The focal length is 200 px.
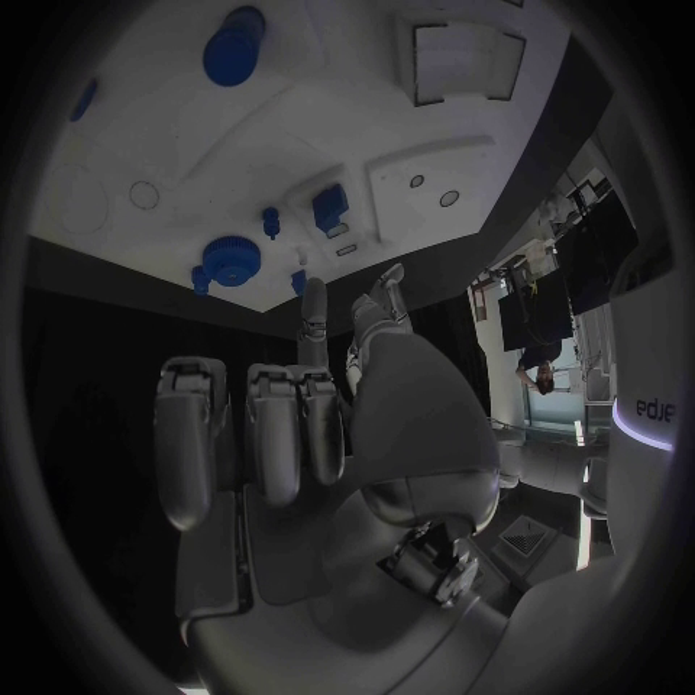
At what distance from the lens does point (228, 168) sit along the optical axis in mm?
94

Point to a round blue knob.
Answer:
(232, 47)

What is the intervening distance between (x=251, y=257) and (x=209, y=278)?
0.055 m

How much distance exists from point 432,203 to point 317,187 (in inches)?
4.65

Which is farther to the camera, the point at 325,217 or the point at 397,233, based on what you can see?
the point at 397,233

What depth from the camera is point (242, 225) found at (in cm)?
14.7

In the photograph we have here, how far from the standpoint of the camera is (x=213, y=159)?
0.270 feet

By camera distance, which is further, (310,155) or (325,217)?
(325,217)

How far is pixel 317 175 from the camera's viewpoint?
126 mm

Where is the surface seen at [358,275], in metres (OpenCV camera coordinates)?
(0.025, -0.096, 0.317)

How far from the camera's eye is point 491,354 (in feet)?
9.637

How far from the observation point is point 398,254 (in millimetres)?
269

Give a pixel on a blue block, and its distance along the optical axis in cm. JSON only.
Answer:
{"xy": [330, 209], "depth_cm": 13.3}

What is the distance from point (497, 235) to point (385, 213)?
0.828 feet

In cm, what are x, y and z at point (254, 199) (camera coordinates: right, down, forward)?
(-7.0, -9.3, 12.7)

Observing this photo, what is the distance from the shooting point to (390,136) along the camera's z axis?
0.105 m

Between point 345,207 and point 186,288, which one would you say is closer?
point 345,207

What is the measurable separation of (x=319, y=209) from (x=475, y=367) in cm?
196.0

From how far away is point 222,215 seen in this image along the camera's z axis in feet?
0.417
